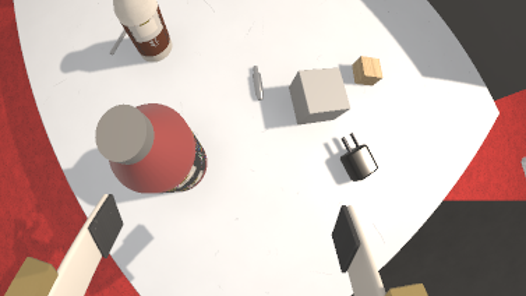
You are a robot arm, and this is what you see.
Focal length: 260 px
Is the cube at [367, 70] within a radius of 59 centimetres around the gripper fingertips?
yep

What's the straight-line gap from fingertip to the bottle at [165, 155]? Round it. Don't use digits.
six centimetres

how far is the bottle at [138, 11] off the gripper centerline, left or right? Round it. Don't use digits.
left by nine centimetres

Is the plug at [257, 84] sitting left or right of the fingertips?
right

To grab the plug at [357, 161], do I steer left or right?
right

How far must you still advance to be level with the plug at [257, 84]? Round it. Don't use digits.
twenty centimetres

